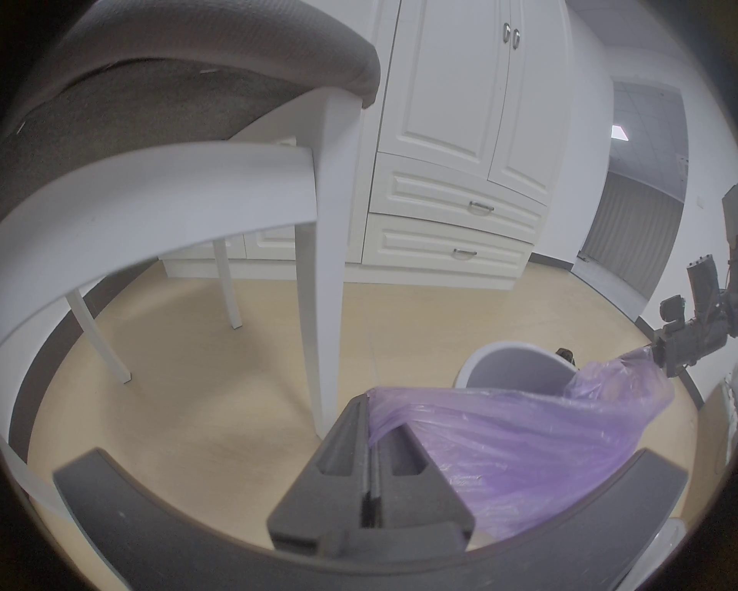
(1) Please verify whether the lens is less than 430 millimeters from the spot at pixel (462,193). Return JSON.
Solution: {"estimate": false}
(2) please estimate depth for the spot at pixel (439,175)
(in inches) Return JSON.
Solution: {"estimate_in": 21.5}
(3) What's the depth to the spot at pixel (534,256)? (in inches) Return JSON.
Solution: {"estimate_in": 58.2}
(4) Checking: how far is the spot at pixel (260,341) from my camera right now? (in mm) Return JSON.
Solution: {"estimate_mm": 453}
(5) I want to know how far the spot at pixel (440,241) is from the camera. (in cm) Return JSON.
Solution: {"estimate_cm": 68.8}
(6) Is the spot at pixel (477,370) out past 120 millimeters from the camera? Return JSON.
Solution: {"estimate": true}
